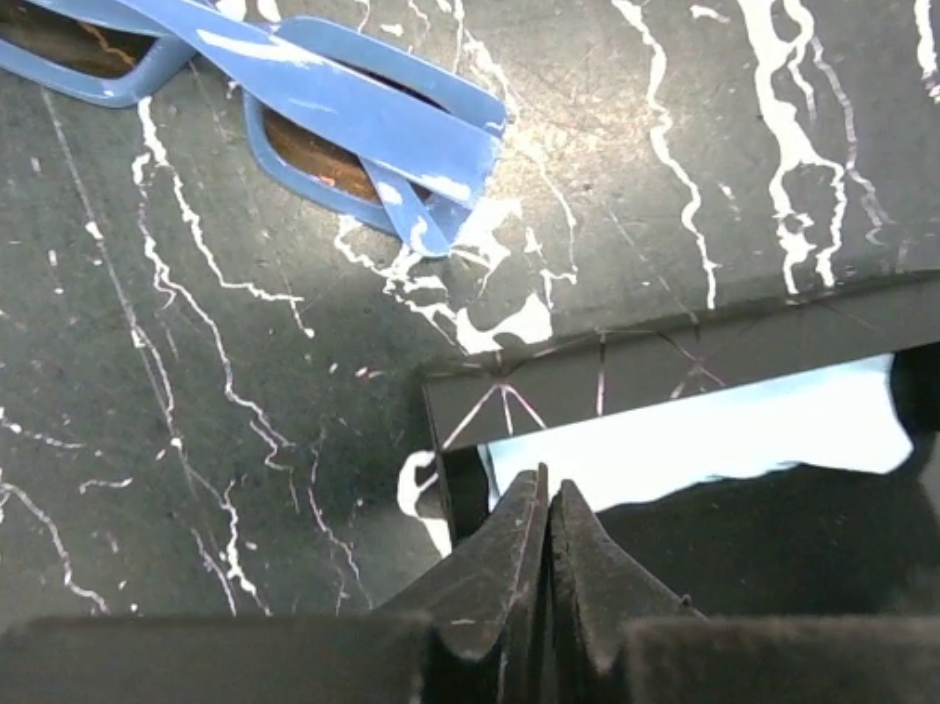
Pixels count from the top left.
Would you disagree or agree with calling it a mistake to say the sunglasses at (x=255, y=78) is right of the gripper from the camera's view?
Agree.

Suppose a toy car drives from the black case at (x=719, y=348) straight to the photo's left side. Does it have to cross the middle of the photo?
Yes.

